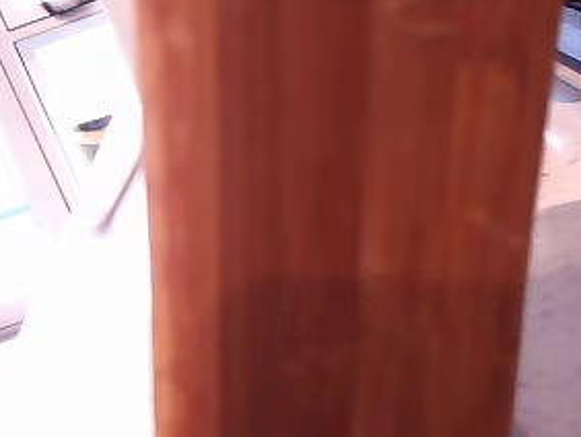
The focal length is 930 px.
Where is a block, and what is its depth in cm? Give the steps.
Location: (340, 200)
Endpoints: (153, 282), (526, 282)
Size in pixels = 526 - 153 = 373 px
Real size ≈ 3.6 cm
Depth = focal length · real size / size in pixels = 930 · 3.6 / 373 = 9.0 cm
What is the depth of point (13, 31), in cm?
262.8
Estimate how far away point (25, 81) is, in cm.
268.3
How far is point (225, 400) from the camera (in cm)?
9.4
